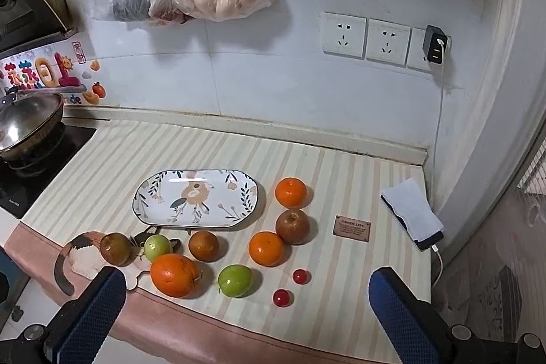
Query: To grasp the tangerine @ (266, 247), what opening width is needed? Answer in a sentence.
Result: The real width of the tangerine @ (266, 247) is roughly 6.2 centimeters.
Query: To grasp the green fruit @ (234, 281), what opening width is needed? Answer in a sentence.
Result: The real width of the green fruit @ (234, 281) is roughly 5.6 centimeters.
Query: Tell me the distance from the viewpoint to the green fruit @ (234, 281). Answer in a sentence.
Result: From the viewpoint of this photo, the green fruit @ (234, 281) is 45.5 centimeters away.
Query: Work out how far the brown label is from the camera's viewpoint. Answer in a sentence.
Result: From the viewpoint of this photo, the brown label is 55.8 centimeters away.
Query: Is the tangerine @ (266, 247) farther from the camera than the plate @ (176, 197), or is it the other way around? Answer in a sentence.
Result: Seen from the camera, of the tangerine @ (266, 247) and the plate @ (176, 197) the further one is the plate.
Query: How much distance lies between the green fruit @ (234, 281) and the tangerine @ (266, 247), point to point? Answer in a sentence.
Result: The 3D distance between the green fruit @ (234, 281) and the tangerine @ (266, 247) comes to 8.3 centimeters.
